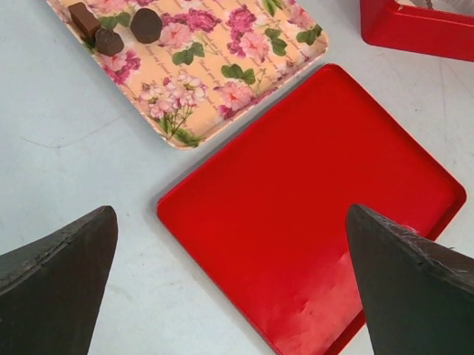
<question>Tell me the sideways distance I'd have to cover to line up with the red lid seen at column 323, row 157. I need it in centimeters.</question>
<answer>I'd say 9.1 cm right.</answer>
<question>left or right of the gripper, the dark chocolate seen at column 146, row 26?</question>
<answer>Going by the photo, left.</answer>
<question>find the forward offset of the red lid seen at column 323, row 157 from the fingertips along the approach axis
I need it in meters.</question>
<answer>0.175 m more.</answer>
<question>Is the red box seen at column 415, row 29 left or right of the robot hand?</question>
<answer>I'm going with right.</answer>
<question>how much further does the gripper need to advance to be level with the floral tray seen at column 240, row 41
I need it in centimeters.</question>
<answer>Approx. 28.9 cm.</answer>
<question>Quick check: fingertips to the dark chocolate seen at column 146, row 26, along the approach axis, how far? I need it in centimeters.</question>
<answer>27.2 cm forward.</answer>
